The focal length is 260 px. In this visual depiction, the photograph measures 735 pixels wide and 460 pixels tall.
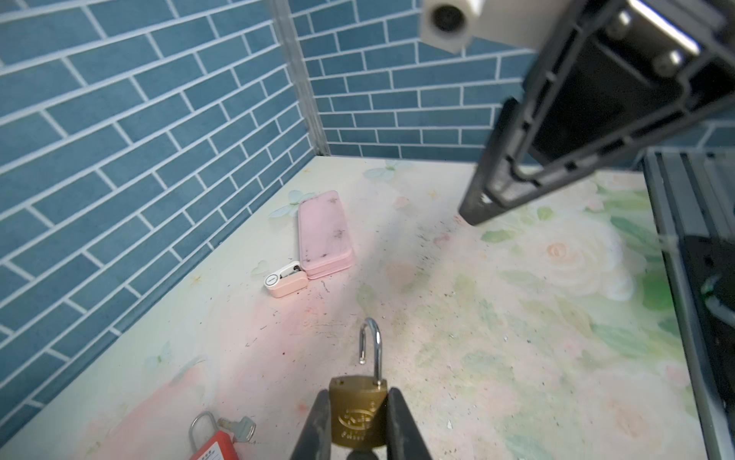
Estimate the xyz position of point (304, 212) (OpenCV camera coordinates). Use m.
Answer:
(-0.106, -0.072, 0.518)

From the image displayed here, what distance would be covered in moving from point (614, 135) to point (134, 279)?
2.105ft

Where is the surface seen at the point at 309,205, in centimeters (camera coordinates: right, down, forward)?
(-10.1, -8.8, 53.1)

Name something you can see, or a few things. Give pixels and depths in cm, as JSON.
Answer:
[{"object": "held brass padlock", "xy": [358, 418], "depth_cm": 8.7}, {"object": "key", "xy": [242, 427], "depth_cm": 30.1}]

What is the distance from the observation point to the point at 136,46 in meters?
0.417

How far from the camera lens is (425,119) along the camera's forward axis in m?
0.609

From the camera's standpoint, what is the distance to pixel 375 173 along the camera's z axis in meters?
0.619

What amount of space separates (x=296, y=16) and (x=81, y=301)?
0.691 meters

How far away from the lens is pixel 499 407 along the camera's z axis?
0.851ft

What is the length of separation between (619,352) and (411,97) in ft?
1.833

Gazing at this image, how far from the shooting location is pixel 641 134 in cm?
9.8

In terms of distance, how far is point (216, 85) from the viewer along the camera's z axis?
52.7cm

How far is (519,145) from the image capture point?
11.0 centimetres

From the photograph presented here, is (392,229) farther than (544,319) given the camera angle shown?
Yes

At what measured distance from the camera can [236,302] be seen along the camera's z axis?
1.447 feet

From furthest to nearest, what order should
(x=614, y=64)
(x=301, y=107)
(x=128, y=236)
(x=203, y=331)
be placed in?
(x=301, y=107), (x=128, y=236), (x=203, y=331), (x=614, y=64)

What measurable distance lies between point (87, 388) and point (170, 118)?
43.5 centimetres

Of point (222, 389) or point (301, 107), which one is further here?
point (301, 107)
